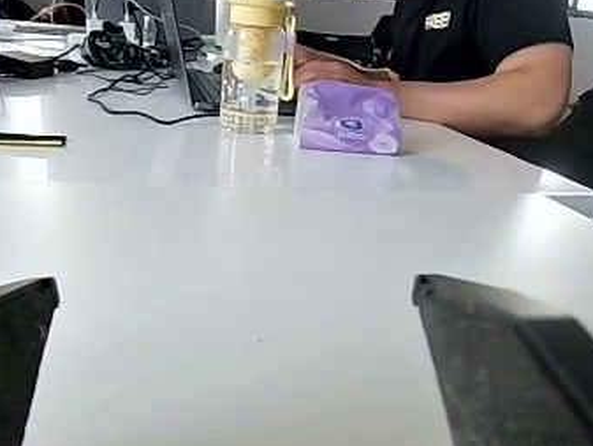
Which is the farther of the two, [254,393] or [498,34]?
[498,34]

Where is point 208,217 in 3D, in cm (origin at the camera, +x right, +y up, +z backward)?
(-6.8, 0.4, -40.7)

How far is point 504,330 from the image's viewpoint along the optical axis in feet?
0.24

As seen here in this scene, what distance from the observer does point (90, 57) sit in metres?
1.00

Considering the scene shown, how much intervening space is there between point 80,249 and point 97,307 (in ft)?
0.24

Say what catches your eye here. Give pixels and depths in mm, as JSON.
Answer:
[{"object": "yellow bottle", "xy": [252, 50], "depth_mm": 637}]

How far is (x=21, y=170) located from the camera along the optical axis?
45.4 cm

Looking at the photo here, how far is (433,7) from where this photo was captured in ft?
3.23

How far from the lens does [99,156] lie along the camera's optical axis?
1.708 feet

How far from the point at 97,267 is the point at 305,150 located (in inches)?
14.04

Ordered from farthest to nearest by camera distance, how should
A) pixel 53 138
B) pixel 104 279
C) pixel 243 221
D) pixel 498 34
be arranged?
pixel 498 34
pixel 53 138
pixel 243 221
pixel 104 279

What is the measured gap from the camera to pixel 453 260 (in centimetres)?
38.8

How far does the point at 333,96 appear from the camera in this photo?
0.64m

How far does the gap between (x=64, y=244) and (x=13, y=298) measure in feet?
0.89

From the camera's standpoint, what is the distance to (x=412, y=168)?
609mm

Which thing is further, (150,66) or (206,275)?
(150,66)

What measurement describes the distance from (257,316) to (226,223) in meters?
0.13

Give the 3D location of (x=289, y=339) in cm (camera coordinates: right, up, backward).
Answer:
(-0.4, -5.9, -26.8)
